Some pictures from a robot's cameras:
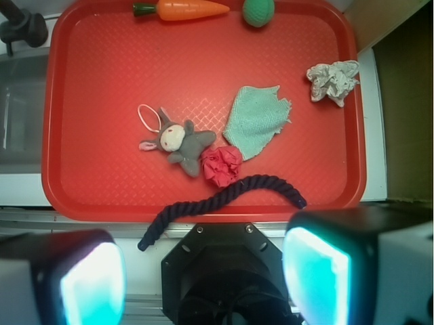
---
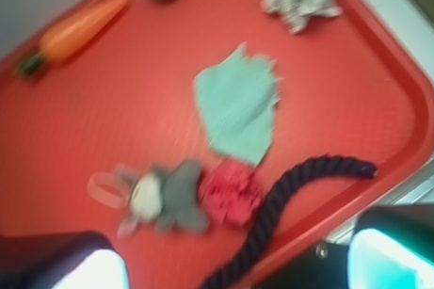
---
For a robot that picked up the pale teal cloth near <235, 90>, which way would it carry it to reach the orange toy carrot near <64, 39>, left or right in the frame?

left

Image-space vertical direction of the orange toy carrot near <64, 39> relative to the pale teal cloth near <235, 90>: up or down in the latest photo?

up

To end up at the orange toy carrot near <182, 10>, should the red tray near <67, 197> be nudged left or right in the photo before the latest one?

right

